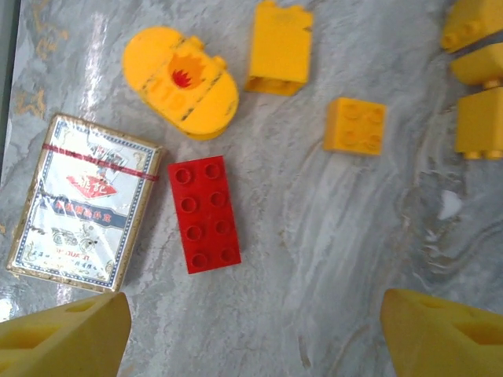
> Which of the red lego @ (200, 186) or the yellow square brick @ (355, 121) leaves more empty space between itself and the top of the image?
the red lego
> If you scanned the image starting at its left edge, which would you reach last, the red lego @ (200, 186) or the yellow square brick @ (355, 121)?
the yellow square brick
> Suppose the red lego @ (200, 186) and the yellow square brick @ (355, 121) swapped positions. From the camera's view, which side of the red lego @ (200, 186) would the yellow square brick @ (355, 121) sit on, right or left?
left
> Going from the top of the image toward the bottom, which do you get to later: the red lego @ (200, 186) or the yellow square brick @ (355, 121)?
the red lego
